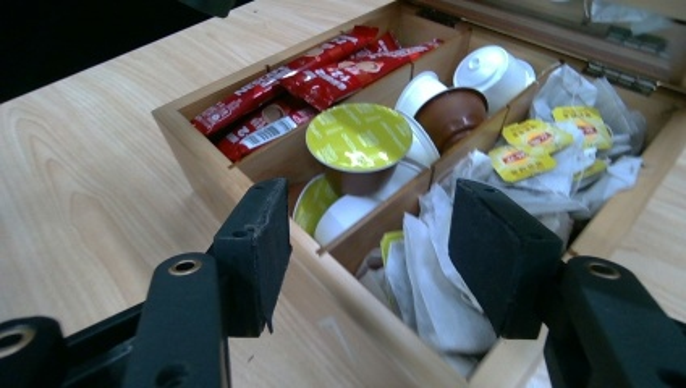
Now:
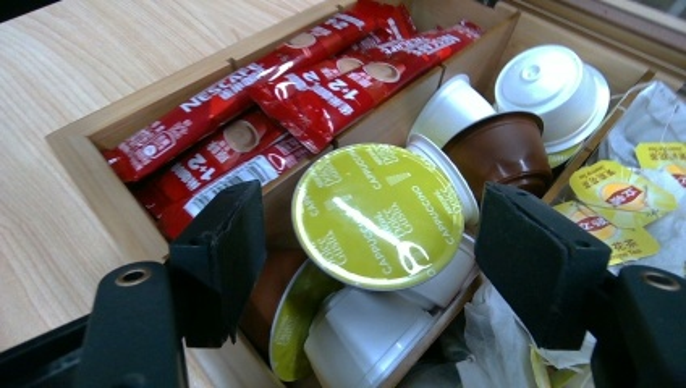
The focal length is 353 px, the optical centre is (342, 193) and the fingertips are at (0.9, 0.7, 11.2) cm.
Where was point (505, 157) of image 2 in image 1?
[453, 116]
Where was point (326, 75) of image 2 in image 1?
[330, 70]
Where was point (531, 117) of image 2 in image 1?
[473, 91]
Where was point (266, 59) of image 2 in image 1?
[290, 63]
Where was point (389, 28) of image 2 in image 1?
[379, 46]
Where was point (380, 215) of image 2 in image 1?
[359, 136]
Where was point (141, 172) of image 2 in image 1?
[211, 129]
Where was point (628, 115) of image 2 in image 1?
[547, 89]
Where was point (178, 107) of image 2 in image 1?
[233, 93]
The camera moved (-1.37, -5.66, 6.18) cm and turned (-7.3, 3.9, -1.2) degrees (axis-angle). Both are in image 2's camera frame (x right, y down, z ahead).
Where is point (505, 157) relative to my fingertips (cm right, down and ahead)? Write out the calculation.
Match in image 1: (453, 116)
Lens distortion: small
Corrected for the turn = (453, 116) rotated by (7.3, -3.9, 1.2) degrees = (433, 71)
Parallax in y = 71 - 157 = -86 px
Pixels from centre = 71 - 193 = -122 px
Depth = (focal length · move down - pixels from centre · move ahead) / parallax = (353 · (-5.66) - (-122) · 6.18) / (-86) = (-1997.98 - (-753.96)) / (-86) = -1244.02 / (-86) = 14.5 cm
Right of the camera = (x - centre x) · depth / focal length = (505 - 342) · 14.5 / 353 = 6.7 cm
Down from the camera = (y - centre y) · depth / focal length = (157 - 193) · 14.5 / 353 = -1.5 cm
From the fingertips = (right, down, depth) - fingertips = (6.7, -1.5, 14.5) - (0.9, 0.7, 11.2) = (5.8, -2.2, 3.3) cm
Between the fingers? no
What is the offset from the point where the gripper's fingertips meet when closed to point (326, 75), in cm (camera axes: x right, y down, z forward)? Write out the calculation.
Match in image 1: (330, 70)
Lens distortion: small
Corrected for the turn = (330, 70) rotated by (7.3, -3.9, 1.2) degrees = (308, 16)
Parallax in y = 16 - 75 = -59 px
Pixels from centre = 16 - 193 = -177 px
Depth = (focal length · move down - pixels from centre · move ahead) / parallax = (353 · (-5.66) - (-177) · 6.18) / (-59) = (-1997.98 - (-1093.86)) / (-59) = -904.12 / (-59) = 15.3 cm
Right of the camera = (x - centre x) · depth / focal length = (326 - 342) · 15.3 / 353 = -0.7 cm
Down from the camera = (y - centre y) · depth / focal length = (75 - 193) · 15.3 / 353 = -5.1 cm
From the fingertips = (right, down, depth) - fingertips = (-0.7, -5.1, 15.3) - (0.9, 0.7, 11.2) = (-1.6, -5.8, 4.1) cm
Between the fingers? no
